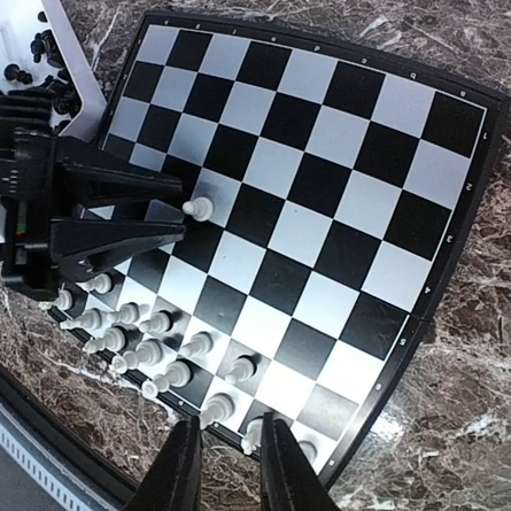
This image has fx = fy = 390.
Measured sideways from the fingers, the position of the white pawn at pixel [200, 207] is 2.0 centimeters left.
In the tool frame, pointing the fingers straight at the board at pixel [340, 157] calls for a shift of 6.5 centimeters right and 3.3 centimeters up.
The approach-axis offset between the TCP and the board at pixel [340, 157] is 16.0 centimeters.
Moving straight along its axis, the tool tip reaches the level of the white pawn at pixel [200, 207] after 17.9 centimeters.
